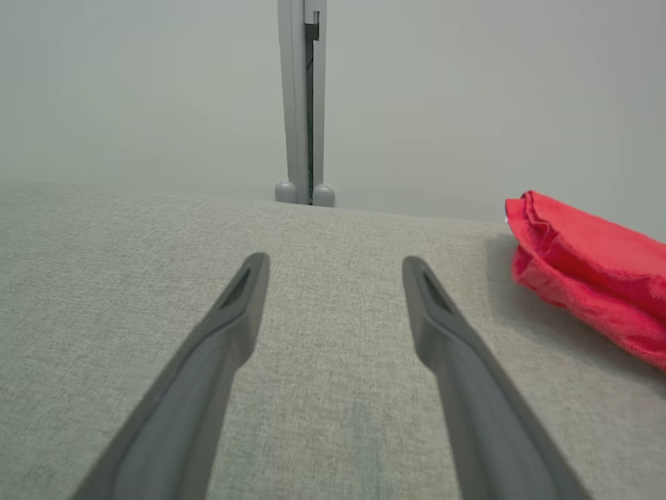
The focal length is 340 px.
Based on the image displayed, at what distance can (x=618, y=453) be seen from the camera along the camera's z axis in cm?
14.0

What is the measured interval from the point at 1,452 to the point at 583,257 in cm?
27.1

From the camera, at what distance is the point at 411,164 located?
0.54m

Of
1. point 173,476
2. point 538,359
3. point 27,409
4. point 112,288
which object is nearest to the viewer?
point 173,476

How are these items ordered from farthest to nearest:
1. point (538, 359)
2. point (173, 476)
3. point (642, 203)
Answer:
1. point (642, 203)
2. point (538, 359)
3. point (173, 476)

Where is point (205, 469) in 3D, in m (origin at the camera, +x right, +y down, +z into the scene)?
(-0.024, 0.042, 0.064)

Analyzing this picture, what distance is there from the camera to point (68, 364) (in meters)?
0.16

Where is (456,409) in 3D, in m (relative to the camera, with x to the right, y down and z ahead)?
(0.025, 0.032, 0.068)

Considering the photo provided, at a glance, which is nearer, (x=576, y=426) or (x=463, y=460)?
(x=463, y=460)

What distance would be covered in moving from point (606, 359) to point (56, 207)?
0.42m

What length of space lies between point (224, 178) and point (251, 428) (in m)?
0.53

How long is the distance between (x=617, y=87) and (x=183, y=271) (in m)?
0.56

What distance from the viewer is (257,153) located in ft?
1.88

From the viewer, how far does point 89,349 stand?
171 millimetres

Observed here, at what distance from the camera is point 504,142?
49.3cm

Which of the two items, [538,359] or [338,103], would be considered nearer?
[538,359]

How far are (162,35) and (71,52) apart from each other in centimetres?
16.9

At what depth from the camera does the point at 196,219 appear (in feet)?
0.94

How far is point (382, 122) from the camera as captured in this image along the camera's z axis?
0.51m

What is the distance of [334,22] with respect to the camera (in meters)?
0.44

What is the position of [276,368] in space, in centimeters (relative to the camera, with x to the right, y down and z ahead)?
(-2.8, 5.8, 16.7)

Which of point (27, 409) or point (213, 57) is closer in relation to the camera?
point (27, 409)

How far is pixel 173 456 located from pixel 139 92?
63.3 centimetres
